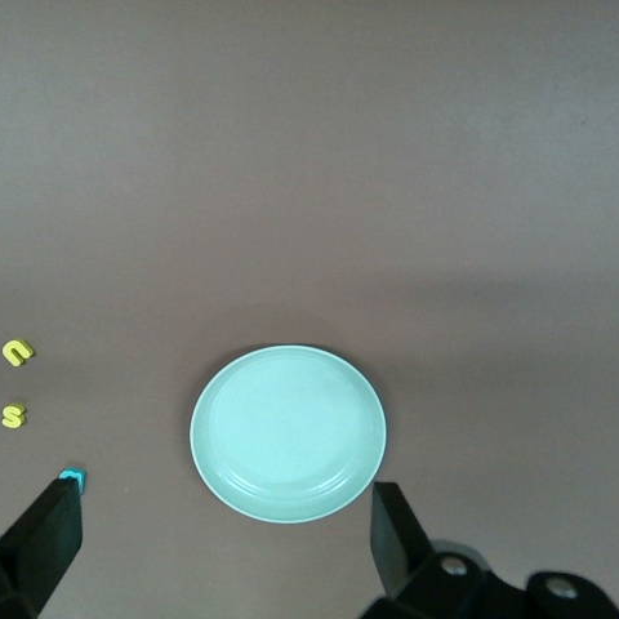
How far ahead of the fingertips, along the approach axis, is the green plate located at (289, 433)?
approx. 351 millimetres
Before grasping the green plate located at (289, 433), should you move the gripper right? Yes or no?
yes
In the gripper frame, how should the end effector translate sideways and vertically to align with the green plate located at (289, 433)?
right: 41 millimetres / down: 111 millimetres
